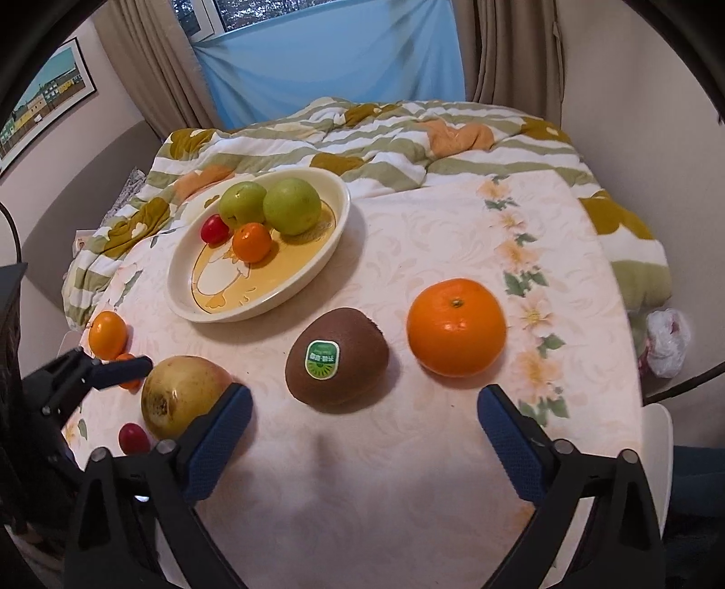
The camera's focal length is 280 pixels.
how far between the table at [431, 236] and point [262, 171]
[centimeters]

73.6 centimeters

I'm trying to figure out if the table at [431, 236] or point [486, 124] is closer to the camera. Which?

The table at [431, 236]

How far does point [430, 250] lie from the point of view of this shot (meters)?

0.220 meters

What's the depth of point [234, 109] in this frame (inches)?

45.8 inches

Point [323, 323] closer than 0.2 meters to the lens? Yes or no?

Yes

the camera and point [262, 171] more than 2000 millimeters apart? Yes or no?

No

